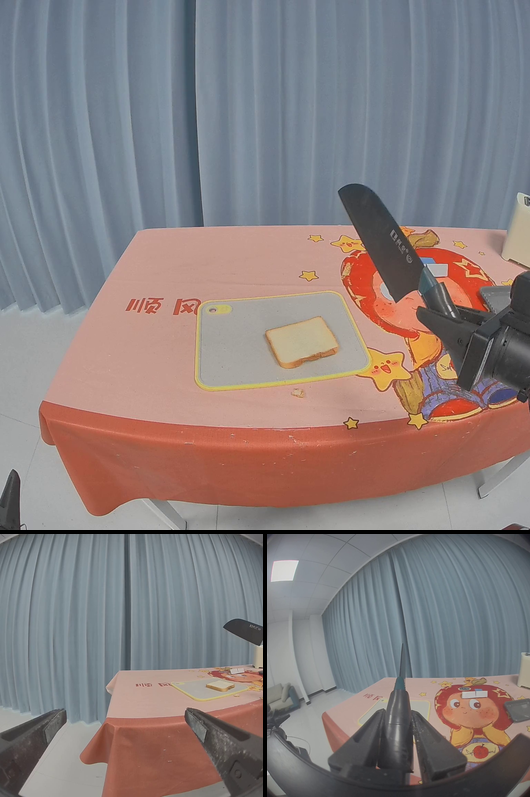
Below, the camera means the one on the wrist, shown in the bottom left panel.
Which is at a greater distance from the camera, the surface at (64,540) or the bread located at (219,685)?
surface at (64,540)
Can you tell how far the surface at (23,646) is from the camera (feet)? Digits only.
4.0
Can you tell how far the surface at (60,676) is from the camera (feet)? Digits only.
4.3
